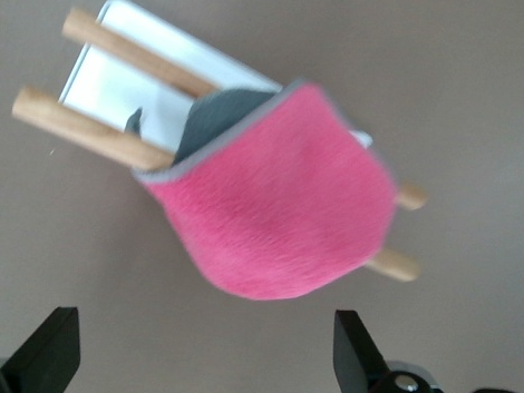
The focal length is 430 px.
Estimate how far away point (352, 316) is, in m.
0.141
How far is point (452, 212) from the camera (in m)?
0.409
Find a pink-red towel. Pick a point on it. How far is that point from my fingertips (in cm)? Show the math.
Where the fingertips would meet: at (209, 318), depth ~ 16.4 cm
Pink-red towel: at (281, 206), depth ~ 19.4 cm
Forward = object depth - fingertip depth = 19.4 - 16.4 = 3.0 cm
Right of the fingertips ~ 3.0 cm
Down from the fingertips ~ -3.9 cm
Straight-line distance = sqrt(forward**2 + right**2 + down**2) = sqrt(3.0**2 + 3.0**2 + (-3.9)**2) = 5.8 cm
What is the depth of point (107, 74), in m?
0.314
